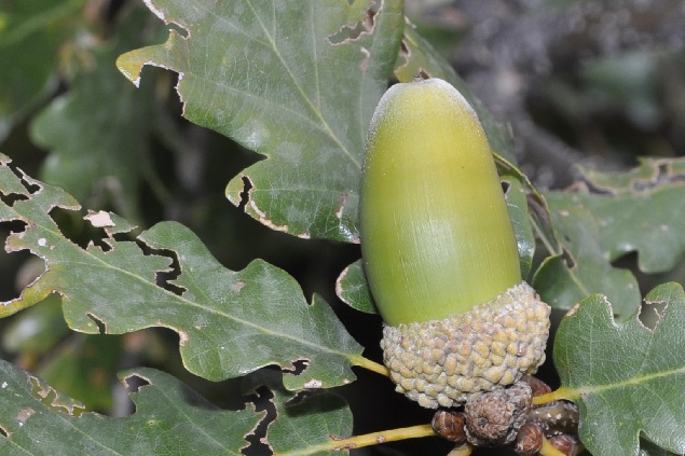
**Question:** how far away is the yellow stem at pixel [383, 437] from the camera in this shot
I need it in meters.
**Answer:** 0.176 meters

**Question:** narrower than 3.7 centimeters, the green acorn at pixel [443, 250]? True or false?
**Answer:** true

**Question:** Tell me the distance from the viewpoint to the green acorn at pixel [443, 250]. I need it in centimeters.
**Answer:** 17.1 centimeters

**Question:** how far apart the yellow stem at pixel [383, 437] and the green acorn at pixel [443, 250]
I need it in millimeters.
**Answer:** 21 millimeters

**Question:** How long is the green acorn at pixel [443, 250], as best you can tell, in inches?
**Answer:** 1.3 inches

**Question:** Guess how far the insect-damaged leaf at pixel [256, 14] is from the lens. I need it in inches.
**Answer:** 7.1 inches

